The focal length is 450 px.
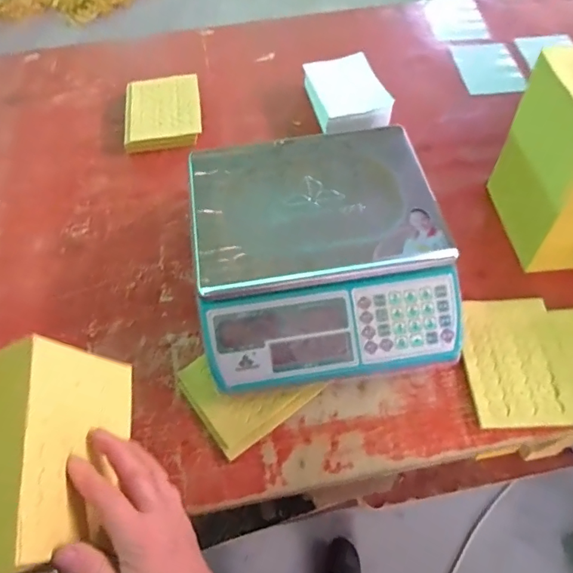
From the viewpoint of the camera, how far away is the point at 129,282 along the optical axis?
62.3 cm

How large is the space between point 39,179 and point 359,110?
52.5cm

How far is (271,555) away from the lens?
1206 mm

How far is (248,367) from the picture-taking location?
20.01 inches

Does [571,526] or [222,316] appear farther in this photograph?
[571,526]

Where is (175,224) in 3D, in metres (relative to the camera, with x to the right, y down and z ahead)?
(-0.164, -0.092, 0.666)

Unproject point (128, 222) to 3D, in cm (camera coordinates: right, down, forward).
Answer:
(-23.5, -9.6, 67.5)

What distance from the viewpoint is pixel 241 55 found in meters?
0.87

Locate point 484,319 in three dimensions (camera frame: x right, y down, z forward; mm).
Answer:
(249, 42, 570)

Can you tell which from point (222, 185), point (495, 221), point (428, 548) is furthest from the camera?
point (428, 548)

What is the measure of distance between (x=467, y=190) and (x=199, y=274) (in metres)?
0.44

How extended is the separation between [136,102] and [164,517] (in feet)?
2.19

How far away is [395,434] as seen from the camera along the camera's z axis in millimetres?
511

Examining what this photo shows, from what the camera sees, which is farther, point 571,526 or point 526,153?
point 571,526

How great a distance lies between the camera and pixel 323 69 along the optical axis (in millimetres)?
781

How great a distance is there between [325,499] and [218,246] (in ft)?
2.10

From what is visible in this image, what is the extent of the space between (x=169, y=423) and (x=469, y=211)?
1.675 ft

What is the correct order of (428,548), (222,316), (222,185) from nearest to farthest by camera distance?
(222,316) → (222,185) → (428,548)

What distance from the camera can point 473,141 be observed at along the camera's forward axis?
745mm

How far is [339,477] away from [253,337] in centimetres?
17.8

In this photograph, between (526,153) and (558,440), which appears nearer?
(526,153)

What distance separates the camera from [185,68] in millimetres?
846

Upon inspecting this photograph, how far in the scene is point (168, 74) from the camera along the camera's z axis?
0.83 metres
